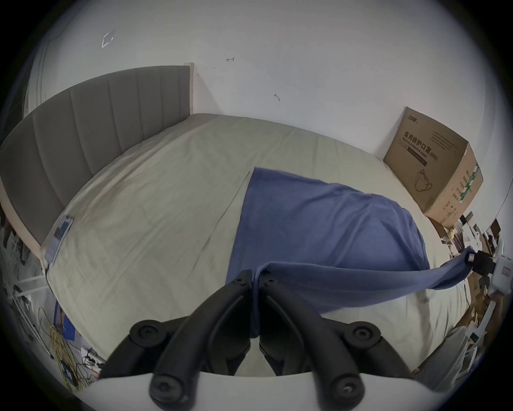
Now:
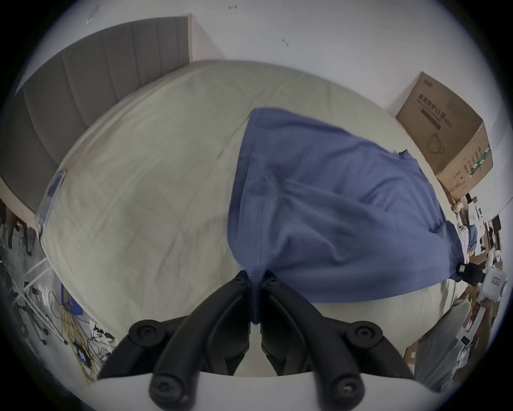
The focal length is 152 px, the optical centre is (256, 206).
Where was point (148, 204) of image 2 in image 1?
[151, 281]
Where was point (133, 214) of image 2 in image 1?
[139, 287]
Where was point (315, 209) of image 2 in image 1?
hidden
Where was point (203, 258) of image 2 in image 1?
hidden
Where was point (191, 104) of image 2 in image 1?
[186, 179]
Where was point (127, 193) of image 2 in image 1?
[133, 267]
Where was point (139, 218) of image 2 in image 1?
[144, 291]
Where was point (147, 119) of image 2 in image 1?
[147, 190]
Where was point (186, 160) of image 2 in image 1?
[180, 246]
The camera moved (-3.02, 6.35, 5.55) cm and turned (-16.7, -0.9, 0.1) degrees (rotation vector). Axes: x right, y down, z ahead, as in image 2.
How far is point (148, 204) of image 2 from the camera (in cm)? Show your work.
In image 1: (151, 281)
Lens distortion: too large to triangulate
Depth ≈ 15.8 cm
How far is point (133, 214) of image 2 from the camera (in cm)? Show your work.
In image 1: (139, 287)
Lens distortion: too large to triangulate
Depth ≈ 14.8 cm
